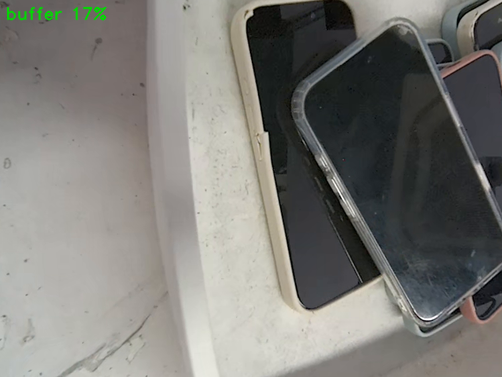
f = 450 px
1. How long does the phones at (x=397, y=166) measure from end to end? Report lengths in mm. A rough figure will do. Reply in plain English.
It comes to about 162 millimeters.
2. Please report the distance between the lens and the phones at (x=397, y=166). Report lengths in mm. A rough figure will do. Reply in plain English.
Somewhere near 243 millimeters.
